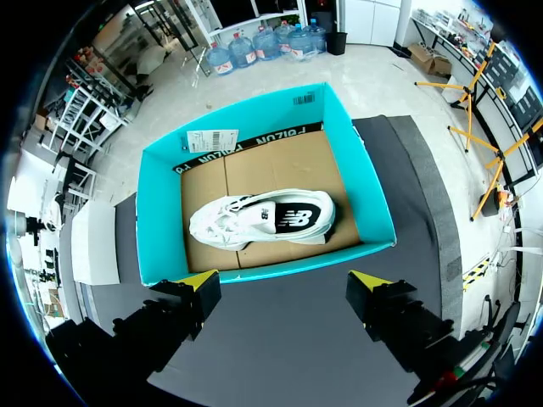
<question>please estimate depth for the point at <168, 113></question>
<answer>I'd estimate 169.5 cm.</answer>
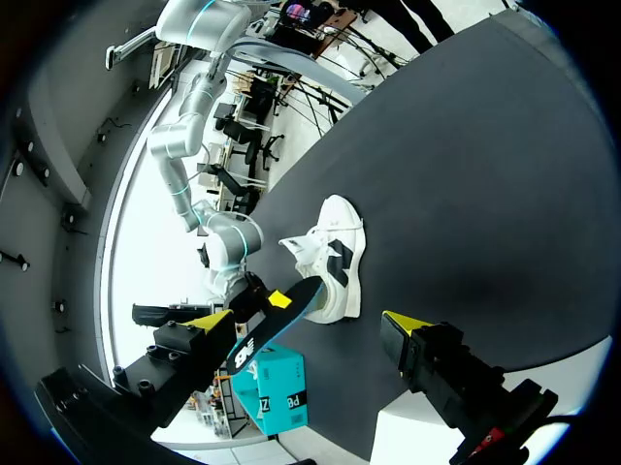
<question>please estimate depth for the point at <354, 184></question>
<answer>I'd estimate 48.3 cm.</answer>
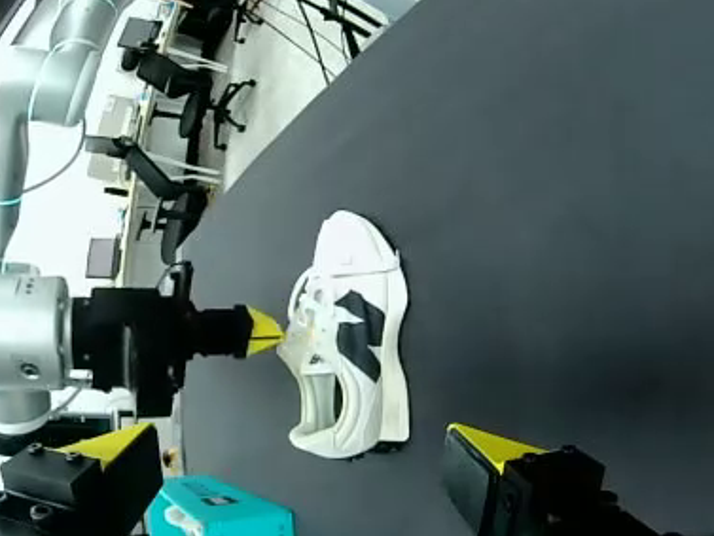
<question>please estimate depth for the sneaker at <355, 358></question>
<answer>I'd estimate 40.0 cm.</answer>
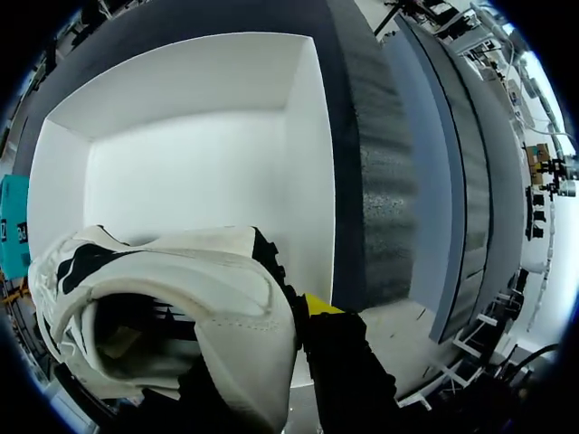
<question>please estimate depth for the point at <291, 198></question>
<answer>I'd estimate 23.1 cm.</answer>
